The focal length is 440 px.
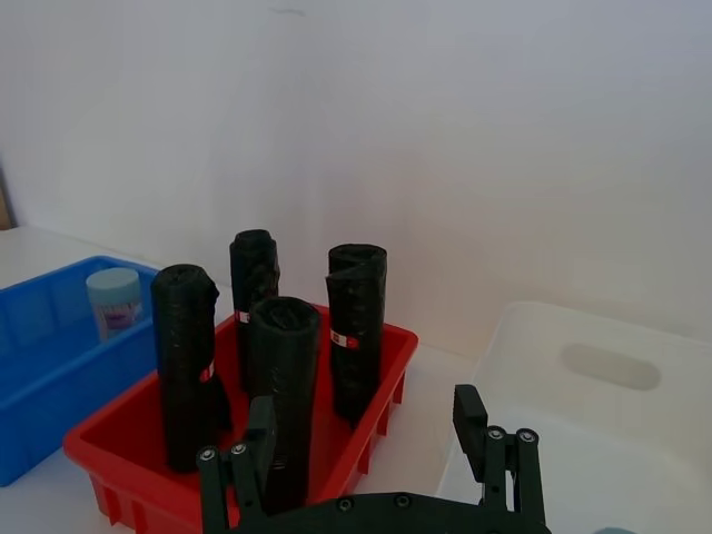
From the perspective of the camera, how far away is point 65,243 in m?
0.725

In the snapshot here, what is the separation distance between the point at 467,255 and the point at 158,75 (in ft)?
1.462

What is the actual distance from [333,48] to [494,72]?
0.549ft

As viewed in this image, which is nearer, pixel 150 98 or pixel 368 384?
pixel 368 384

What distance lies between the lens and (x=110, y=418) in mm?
301

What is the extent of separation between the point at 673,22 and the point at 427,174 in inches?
8.97

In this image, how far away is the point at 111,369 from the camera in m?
0.381

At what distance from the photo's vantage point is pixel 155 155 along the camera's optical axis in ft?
1.980

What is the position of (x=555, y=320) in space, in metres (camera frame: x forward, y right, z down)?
(0.389, 0.179, 0.048)

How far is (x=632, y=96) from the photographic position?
361mm

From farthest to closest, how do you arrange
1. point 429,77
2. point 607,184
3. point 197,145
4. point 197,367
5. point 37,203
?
1. point 37,203
2. point 197,145
3. point 429,77
4. point 607,184
5. point 197,367

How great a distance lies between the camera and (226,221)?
23.41 inches

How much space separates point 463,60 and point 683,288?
0.290 meters

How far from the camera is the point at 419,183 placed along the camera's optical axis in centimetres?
46.5

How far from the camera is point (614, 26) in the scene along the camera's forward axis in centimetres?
35.0

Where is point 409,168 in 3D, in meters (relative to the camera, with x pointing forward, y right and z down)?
(0.463, 0.059, -0.105)

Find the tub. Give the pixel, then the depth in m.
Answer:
[117,302], 0.447 m

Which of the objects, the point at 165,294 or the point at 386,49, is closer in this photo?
the point at 165,294
